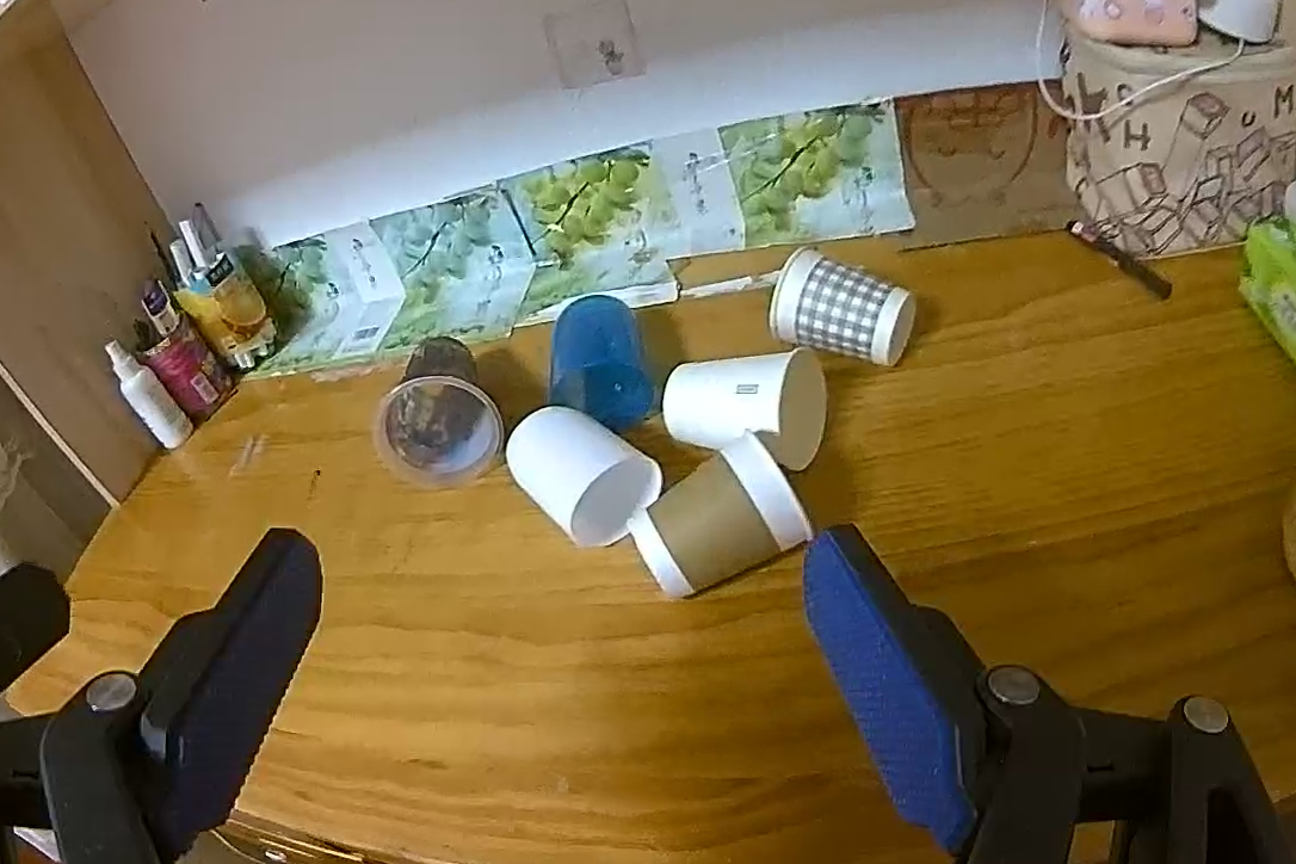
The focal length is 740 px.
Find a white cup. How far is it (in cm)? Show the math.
Location: (584, 473)
Opposite edges: (545, 513), (611, 432)
Size in the image = √((611 - 545)² + (513 - 432)²) = 104 px
True size ≈ 6.3 cm
Depth = focal length · true size / size in the image = 740 · 6.3 / 104 = 44.8 cm
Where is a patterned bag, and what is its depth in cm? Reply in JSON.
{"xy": [1180, 171], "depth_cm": 39.6}
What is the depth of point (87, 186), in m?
0.69
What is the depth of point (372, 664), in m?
0.43
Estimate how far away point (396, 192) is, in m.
0.73
